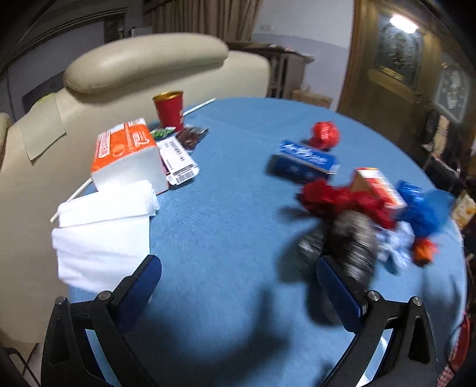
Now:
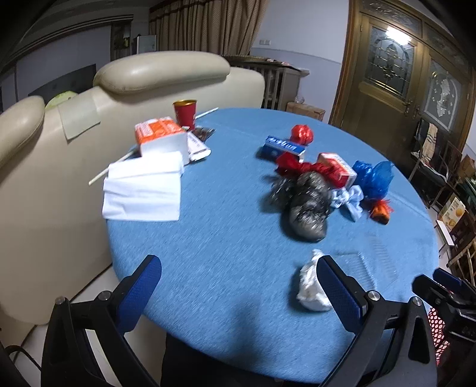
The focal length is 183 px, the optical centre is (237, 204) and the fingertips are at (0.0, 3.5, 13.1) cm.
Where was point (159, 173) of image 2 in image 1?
[120, 218]
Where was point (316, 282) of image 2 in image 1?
out of view
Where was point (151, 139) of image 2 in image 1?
[105, 163]
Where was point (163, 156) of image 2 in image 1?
[125, 190]
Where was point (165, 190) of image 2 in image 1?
[125, 251]
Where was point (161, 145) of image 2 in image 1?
[122, 170]
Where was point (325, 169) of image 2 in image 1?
[372, 203]
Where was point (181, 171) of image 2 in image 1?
[152, 211]
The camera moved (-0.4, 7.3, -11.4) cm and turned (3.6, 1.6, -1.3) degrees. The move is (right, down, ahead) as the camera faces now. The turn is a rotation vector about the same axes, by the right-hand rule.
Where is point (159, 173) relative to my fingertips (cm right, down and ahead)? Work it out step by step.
Same point in image 1: (120, 218)
Lens distortion: too large to triangulate
Estimated depth ≈ 27.2 cm
Right of the camera ≈ -12.5 cm
Down from the camera ≈ -5.0 cm
From the fingertips = (right, down, depth) - fingertips = (-12.5, -5.0, 27.2) - (0.0, 3.5, 13.1) = (-12.5, -8.5, 14.1) cm
Would the fingertips close on that exact spot? no
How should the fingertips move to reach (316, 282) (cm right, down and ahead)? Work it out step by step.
Same point in image 1: out of view, so can't triangulate
Estimated depth ≈ 15.4 cm
Right of the camera ≈ 7.7 cm
Down from the camera ≈ 7.6 cm
From the fingertips = (right, down, depth) - fingertips = (7.7, 7.6, 15.4) - (0.0, 3.5, 13.1) = (7.7, 4.1, 2.3) cm
Would the fingertips close on that exact spot? no
